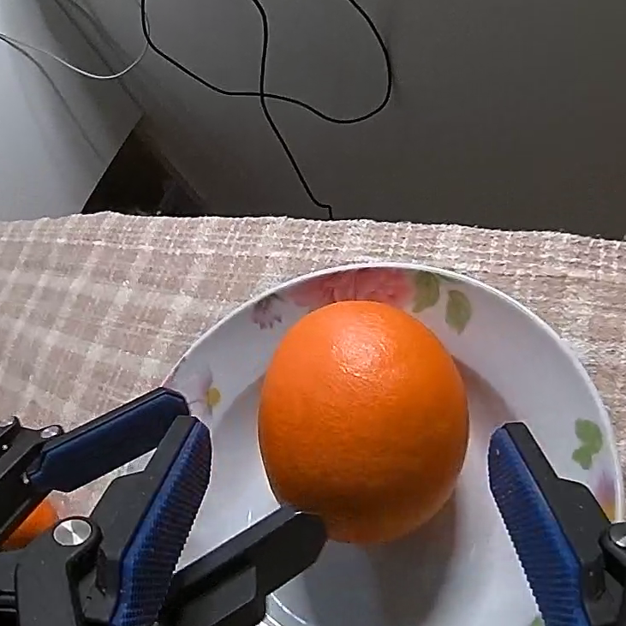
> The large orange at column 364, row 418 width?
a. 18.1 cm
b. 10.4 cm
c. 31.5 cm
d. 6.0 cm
d.
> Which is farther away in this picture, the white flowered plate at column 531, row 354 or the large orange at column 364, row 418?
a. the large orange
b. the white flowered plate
b.
